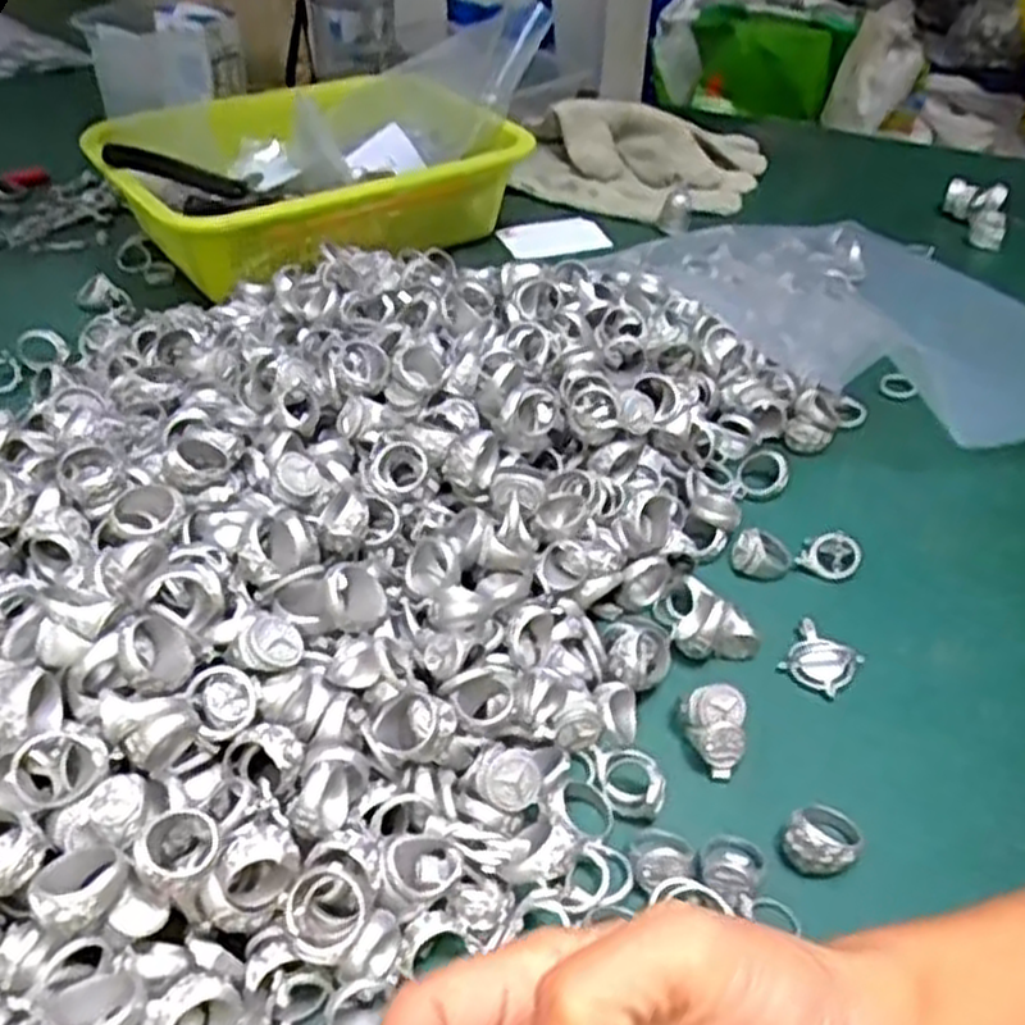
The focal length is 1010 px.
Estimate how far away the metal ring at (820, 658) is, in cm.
42.2
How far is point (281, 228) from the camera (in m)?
0.678
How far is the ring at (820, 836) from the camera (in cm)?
35.1
